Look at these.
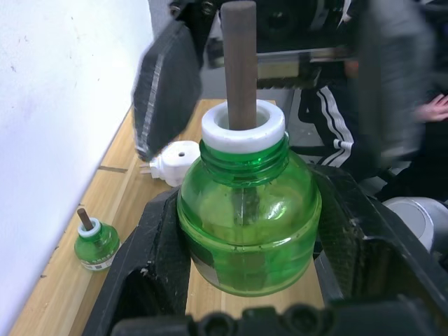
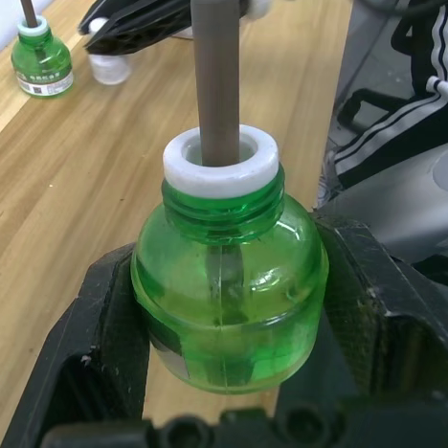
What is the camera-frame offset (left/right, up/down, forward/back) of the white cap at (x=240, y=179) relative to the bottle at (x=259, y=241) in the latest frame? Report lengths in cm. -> left: 0.5 centimeters, up: 1.1 centimeters, back: 0.7 centimeters
